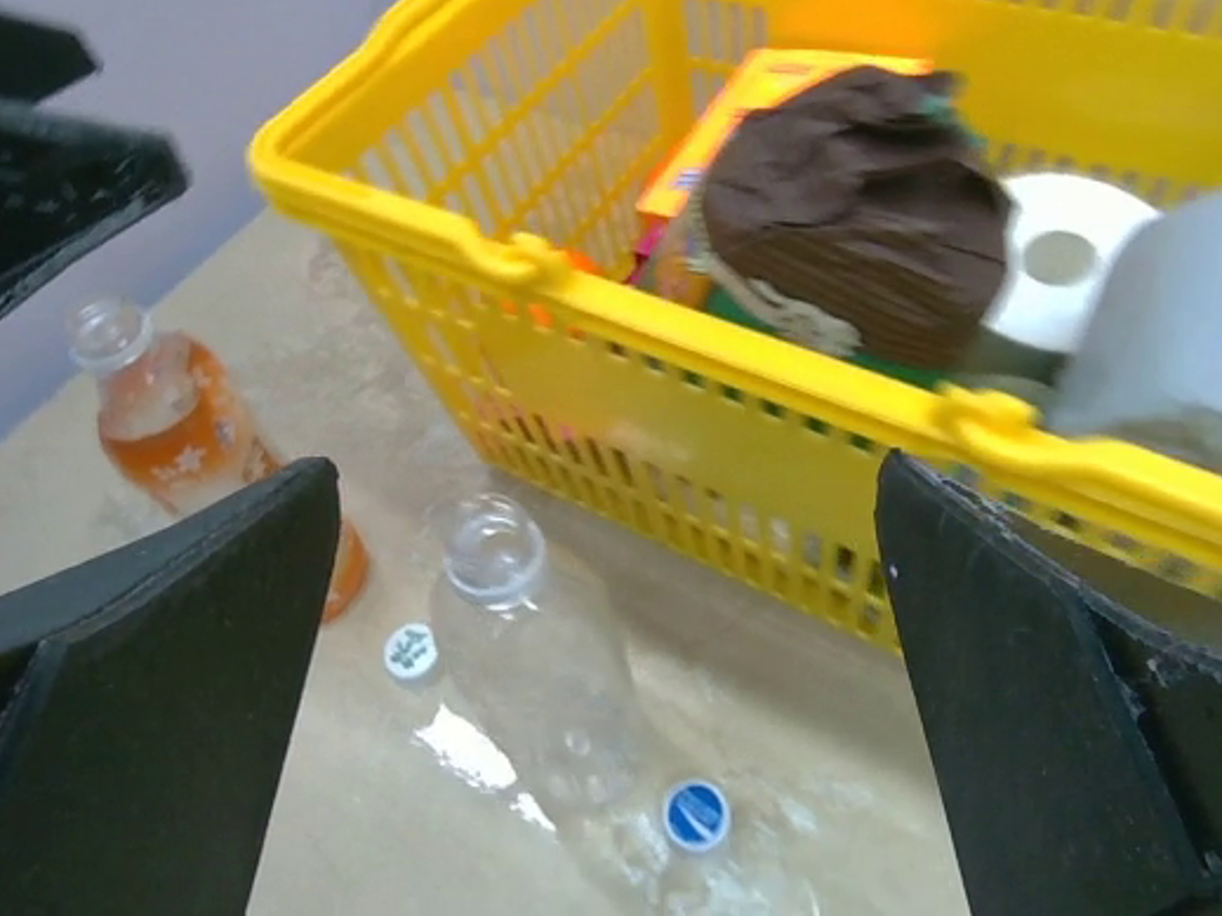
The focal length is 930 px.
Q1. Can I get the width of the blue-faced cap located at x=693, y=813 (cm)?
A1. Around 3 cm across.

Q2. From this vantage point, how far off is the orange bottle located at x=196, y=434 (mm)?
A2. About 373 mm.

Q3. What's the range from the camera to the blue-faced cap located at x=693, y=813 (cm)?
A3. Its depth is about 40 cm.

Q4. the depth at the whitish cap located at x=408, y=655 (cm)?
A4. 47 cm.

